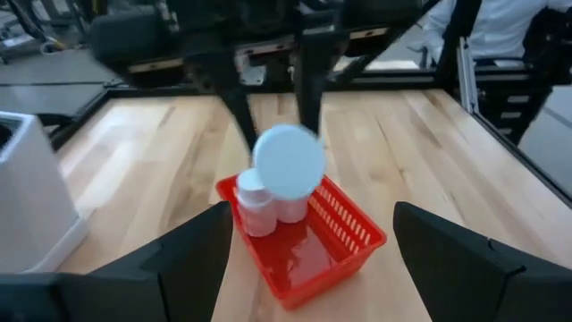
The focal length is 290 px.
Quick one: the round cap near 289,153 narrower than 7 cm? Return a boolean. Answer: true
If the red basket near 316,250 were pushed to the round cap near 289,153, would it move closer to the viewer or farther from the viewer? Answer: closer
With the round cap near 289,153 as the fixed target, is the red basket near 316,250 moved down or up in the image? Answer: up
